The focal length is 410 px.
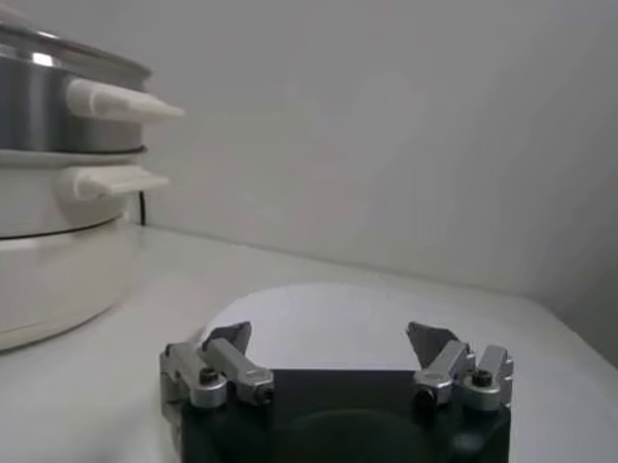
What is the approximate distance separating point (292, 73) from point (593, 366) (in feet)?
1.723

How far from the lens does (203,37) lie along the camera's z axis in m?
0.605

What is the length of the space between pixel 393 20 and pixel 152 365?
51.9cm

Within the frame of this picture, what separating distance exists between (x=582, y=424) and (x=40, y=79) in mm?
447

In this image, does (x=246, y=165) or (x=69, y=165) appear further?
(x=246, y=165)

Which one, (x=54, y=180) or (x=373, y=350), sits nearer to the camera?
(x=54, y=180)

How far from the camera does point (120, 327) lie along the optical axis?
36.4cm

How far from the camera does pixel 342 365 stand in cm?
35.8

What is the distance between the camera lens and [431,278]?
2.110ft

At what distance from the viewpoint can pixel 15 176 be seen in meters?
0.268

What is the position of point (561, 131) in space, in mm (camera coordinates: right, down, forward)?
(354, -140, 570)

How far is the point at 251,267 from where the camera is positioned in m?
0.570

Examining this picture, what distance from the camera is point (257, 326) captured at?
14.74 inches

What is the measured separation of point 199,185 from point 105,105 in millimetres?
373

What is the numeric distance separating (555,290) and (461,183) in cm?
22.5

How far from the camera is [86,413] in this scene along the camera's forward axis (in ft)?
0.844

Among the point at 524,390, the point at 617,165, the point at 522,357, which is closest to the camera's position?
the point at 524,390

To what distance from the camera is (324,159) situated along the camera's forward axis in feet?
2.027

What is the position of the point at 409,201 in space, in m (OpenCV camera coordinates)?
(0.151, -0.044, 0.618)

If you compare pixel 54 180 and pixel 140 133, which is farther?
pixel 140 133

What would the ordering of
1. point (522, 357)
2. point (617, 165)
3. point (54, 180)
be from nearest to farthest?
point (54, 180)
point (522, 357)
point (617, 165)

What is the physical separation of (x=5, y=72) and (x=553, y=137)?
2.033 feet

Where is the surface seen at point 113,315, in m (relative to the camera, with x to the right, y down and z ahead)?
(-0.181, 0.078, 0.382)
